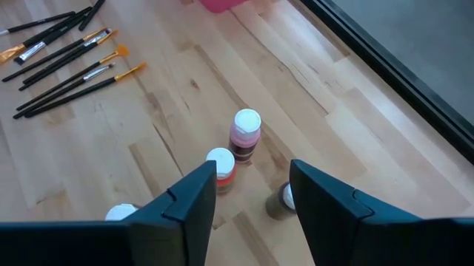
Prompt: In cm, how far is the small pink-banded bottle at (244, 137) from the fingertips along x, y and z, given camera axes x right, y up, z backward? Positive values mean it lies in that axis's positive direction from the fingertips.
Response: [-0.1, 1.1, -13.8]

